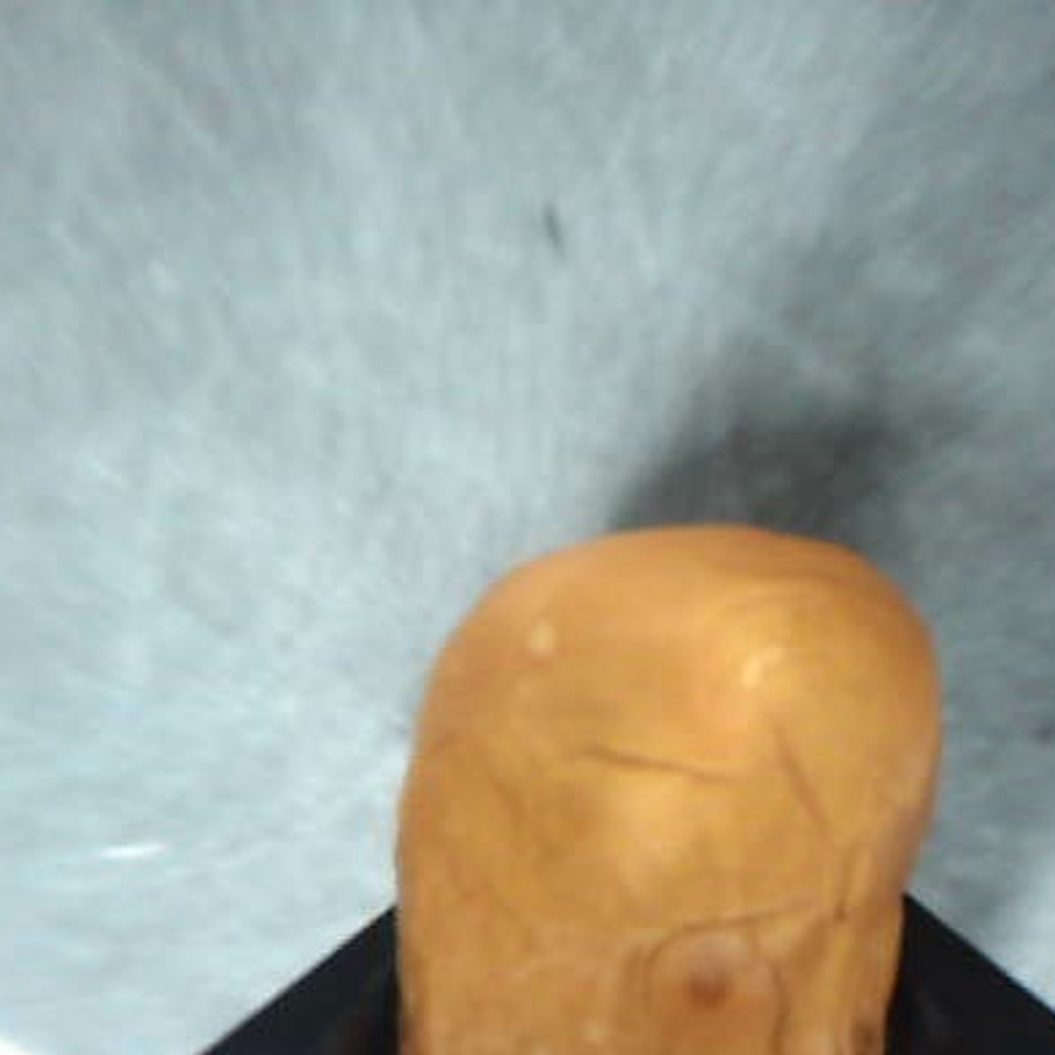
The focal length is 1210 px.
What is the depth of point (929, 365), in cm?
13.4
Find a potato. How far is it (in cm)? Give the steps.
Location: (675, 813)
Opposite edges: (397, 909), (902, 913)
Size in pixels = √((902 − 397)² + (913 − 909)²) = 505 px
Real size ≈ 4.2 cm
Depth = focal length × real size ÷ size in pixels = 1210 × 4.2 ÷ 505 = 10.1 cm
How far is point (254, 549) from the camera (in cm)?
15.4
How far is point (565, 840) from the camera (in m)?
0.10
